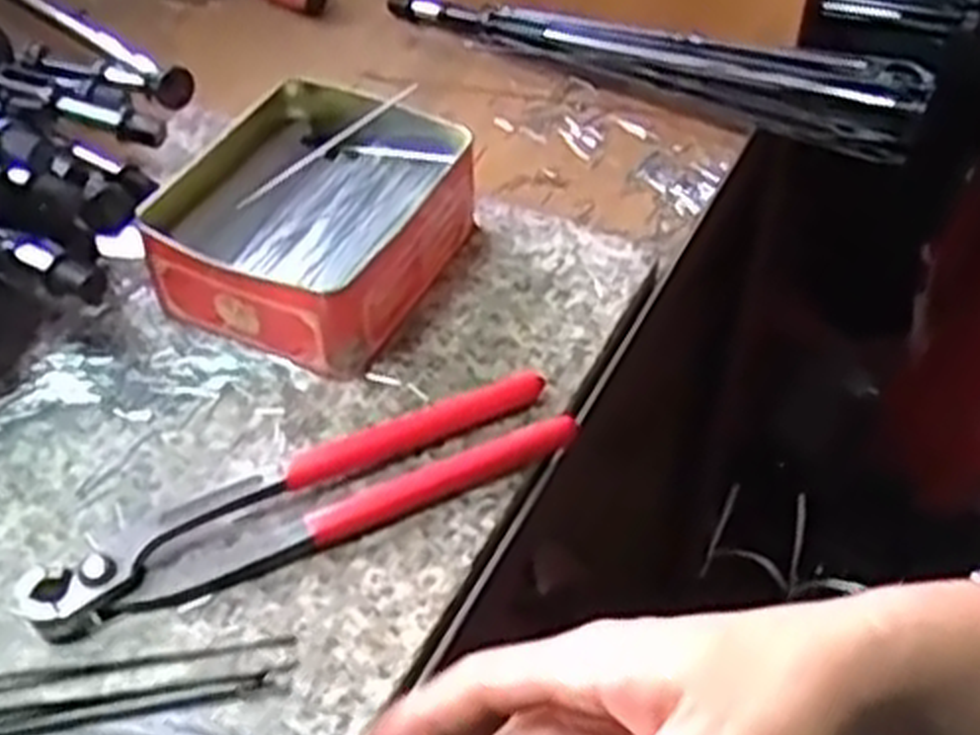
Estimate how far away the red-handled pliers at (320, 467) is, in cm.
41.9
